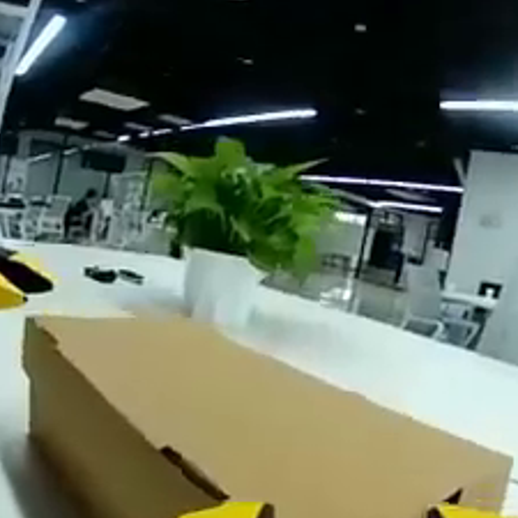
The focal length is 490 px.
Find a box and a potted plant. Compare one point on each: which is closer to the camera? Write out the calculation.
Box: at (162, 420), depth ≈ 20.1 cm
Potted plant: at (242, 217), depth ≈ 82.0 cm
Compare the depths: 20.1 < 82.0
Closer: box
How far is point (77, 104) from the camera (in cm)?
495.0
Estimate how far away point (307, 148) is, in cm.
544.6
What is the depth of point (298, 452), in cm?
19.5
